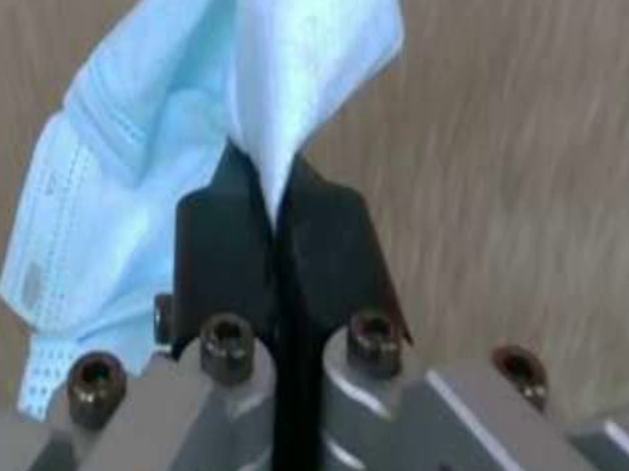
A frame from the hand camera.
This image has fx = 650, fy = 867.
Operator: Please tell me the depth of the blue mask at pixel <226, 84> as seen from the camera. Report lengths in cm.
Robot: 13.8
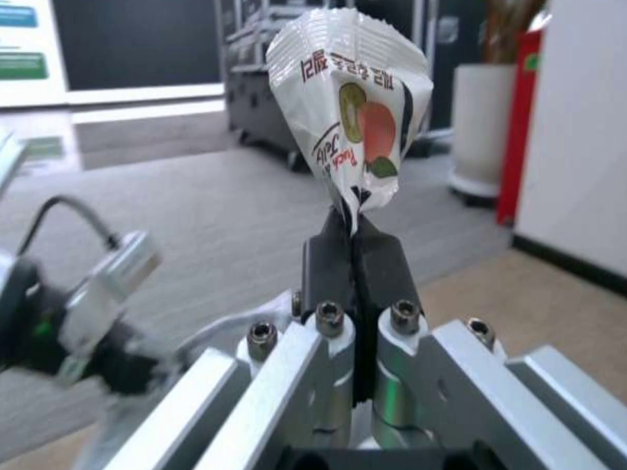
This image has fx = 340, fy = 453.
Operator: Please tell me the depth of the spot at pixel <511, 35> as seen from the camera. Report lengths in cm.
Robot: 145.8
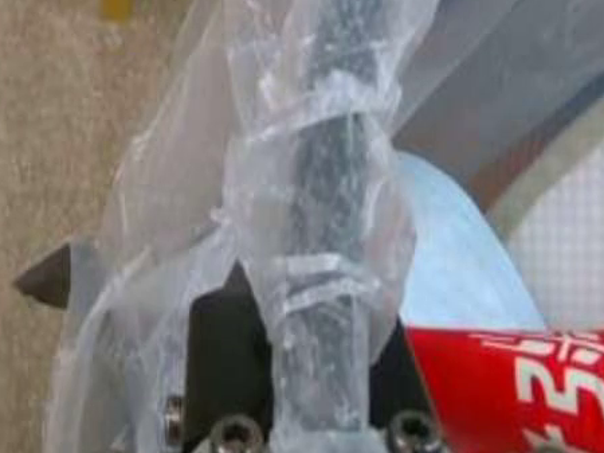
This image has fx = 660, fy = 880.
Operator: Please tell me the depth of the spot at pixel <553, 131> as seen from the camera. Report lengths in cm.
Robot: 21.5
